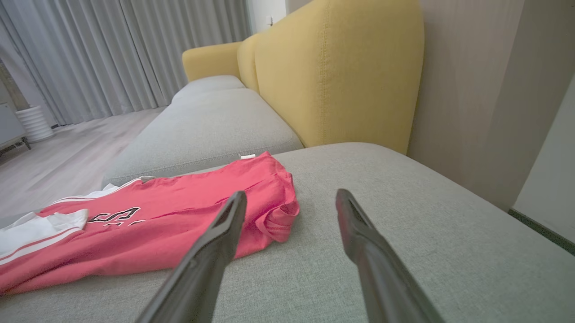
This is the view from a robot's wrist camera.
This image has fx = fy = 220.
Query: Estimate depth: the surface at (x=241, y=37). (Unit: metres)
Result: 3.138m
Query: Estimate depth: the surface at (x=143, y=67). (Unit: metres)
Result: 2.987m
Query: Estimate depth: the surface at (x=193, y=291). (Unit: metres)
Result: 0.061m
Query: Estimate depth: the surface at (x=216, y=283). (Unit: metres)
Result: 0.072m
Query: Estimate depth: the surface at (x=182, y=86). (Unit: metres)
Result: 3.215m
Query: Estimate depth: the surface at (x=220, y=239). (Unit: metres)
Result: 0.079m
